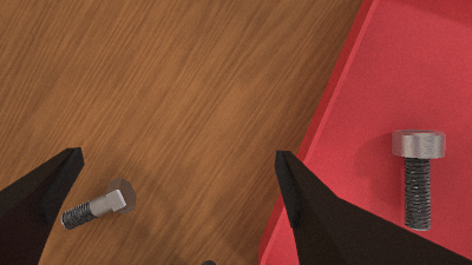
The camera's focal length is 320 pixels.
(1) right of the claw: the point at column 107, row 47? Yes or no?
Solution: No
(2) In the tool frame, what's the up-or-down component of the offset to the bolt at column 111, row 200 from the tool axis? (Unit: cm)
Solution: In the wrist view, the vertical jog that puts the tool tip in line with the bolt at column 111, row 200 is 11.3 cm down.
(3) How far do you have to raise or lower the gripper, in its own frame, to point straight at the point at column 135, row 260? (Unit: cm)
Solution: Aligning the fingers with the point at column 135, row 260, as seen in the wrist camera, takes a vertical move of 17.7 cm down.
(4) Estimate how much forward motion is left before the fingertips come level with the point at column 135, row 260. (Unit: cm)
Solution: The point at column 135, row 260 lies ahead of the gripper tips, along the gripper axis, by 9.3 cm.
(5) Still short of the bolt at column 418, row 172 after the jaws advance 6 cm straight ahead? Yes or no?
Solution: Yes
(6) Work out how far left or right the bolt at column 111, row 200 is from the claw. (Unit: cm)
Solution: Measured left/right from the fingertips, the bolt at column 111, row 200 sits 6.5 cm to the left.
